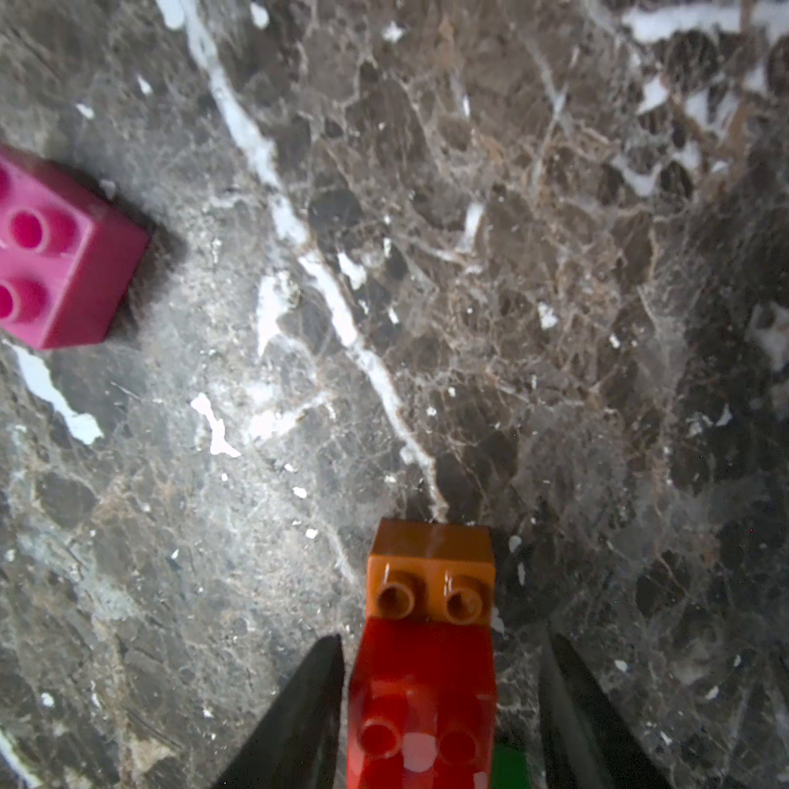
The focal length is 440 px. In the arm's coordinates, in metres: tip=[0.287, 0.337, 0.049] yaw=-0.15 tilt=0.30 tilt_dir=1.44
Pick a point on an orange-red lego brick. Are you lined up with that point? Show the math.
Orange-red lego brick: at (432, 563)
Going straight down, the gripper lands at: (435, 658)
Offset right in the picture ≈ -0.001 m
Offset up in the picture ≈ 0.013 m
Picture right, in the arm's axes = (cos(yaw), sin(yaw)) = (cos(-0.15), sin(-0.15)) = (0.989, -0.149)
Picture up, in the arm's axes = (-sin(yaw), cos(yaw)) = (0.149, 0.989)
Move = offset right × picture right + offset up × picture up = -0.001 × (0.989, -0.149) + 0.013 × (0.149, 0.989) = (0.001, 0.013) m
New position = tip + move = (0.287, 0.337) + (0.001, 0.013) = (0.288, 0.350) m
Length of the move = √(0.001² + 0.013²) = 0.013 m
Lined up (within 0.02 m)? 0.013 < 0.02, so yes
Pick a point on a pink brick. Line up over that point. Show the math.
Pink brick: at (24, 244)
Going straight down, the gripper lands at: (435, 658)
Offset right in the picture ≈ -0.089 m
Offset up in the picture ≈ 0.081 m
Picture right, in the arm's axes = (cos(yaw), sin(yaw)) = (cos(-0.15), sin(-0.15)) = (0.989, -0.149)
Picture up, in the arm's axes = (-sin(yaw), cos(yaw)) = (0.149, 0.989)
Move = offset right × picture right + offset up × picture up = -0.089 × (0.989, -0.149) + 0.081 × (0.149, 0.989) = (-0.076, 0.093) m
New position = tip + move = (0.287, 0.337) + (-0.076, 0.093) = (0.211, 0.430) m
Length of the move = √((-0.076)² + 0.093²) = 0.120 m
Lined up already (within 0.02 m)? 0.120 ≥ 0.02, so no
